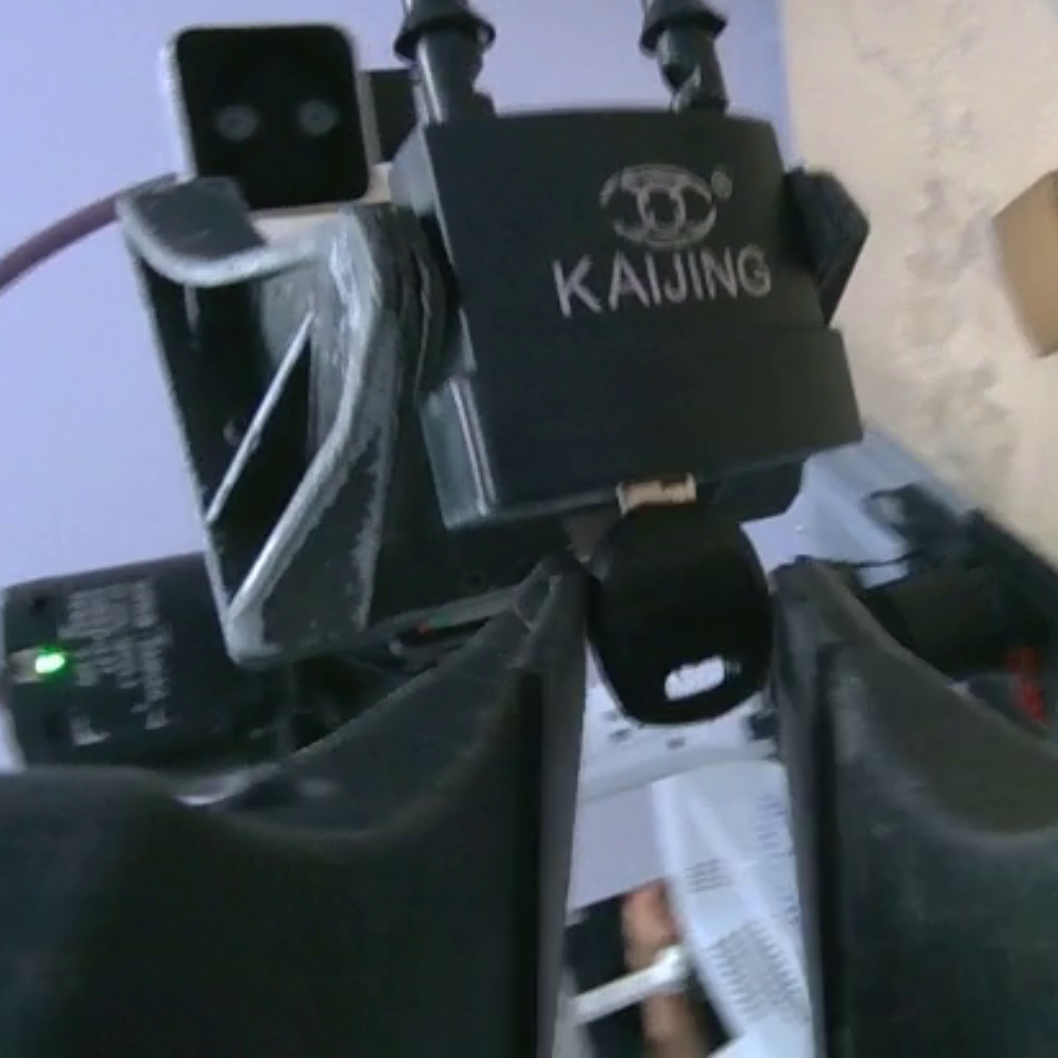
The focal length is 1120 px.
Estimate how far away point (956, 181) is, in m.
0.541
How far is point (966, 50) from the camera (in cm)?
50.6
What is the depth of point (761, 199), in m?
0.149
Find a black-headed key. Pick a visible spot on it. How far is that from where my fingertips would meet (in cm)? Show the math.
Where the fingertips would meet: pixel (684, 574), depth ≈ 15.0 cm
Black-headed key: pixel (679, 633), depth ≈ 14.5 cm
Ahead = object depth − fingertip depth = 14.5 − 15.0 = -0.5 cm
Right of the fingertips ≈ -0.1 cm
Down from the fingertips ≈ 0.7 cm
Straight-line distance = √(ahead² + right² + down²) = √((-0.5)² + (-0.1)² + 0.7²) = 0.9 cm
